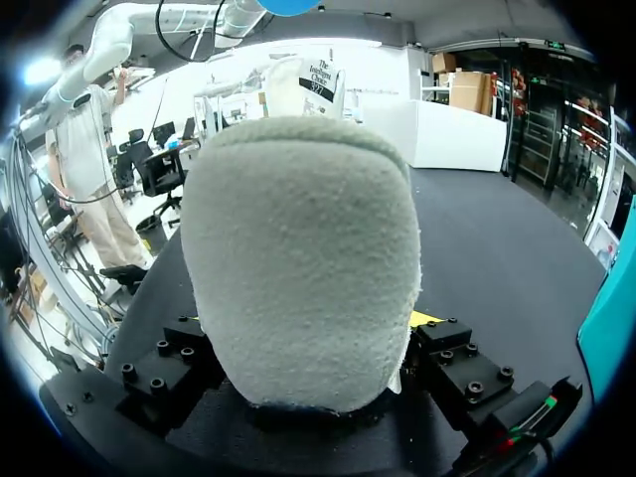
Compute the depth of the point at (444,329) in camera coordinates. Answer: 2.7 in
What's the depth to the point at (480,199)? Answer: 10.5 in
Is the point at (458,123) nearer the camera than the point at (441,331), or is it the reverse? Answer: the point at (441,331)
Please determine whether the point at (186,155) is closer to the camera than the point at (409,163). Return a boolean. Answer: false
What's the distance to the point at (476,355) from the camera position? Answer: 2.1 in
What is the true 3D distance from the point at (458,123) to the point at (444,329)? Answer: 17.6 in
